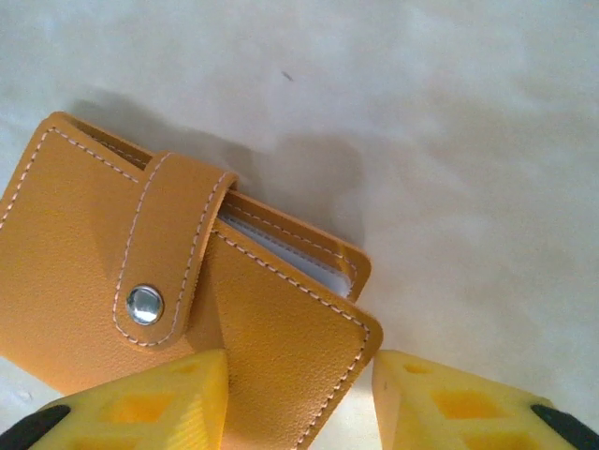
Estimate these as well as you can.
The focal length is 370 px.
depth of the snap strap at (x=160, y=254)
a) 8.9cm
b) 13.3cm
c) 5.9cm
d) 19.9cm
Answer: a)
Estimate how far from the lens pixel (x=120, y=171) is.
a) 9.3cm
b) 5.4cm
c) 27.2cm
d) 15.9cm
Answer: a)
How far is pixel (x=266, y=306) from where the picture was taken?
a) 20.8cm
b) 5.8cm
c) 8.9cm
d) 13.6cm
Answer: c)
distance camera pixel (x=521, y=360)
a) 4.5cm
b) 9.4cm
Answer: b)
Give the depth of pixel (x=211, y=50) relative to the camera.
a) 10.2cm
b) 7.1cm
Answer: a)
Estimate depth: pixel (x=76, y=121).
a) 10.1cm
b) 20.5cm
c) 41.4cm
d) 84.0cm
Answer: a)
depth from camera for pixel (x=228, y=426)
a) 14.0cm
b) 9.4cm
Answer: b)
